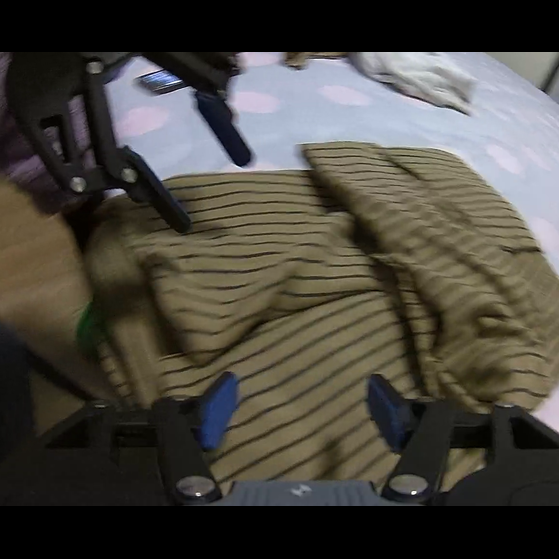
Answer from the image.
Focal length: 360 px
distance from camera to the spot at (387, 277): 25.8 centimeters
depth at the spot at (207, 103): 21.2 centimeters
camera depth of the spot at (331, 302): 24.5 centimeters
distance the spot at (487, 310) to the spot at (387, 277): 7.7 centimeters
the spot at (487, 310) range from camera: 21.8 centimeters
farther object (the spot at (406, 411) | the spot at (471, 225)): the spot at (471, 225)
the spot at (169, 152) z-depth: 35.3 centimeters
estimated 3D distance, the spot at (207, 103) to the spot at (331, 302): 15.7 centimeters
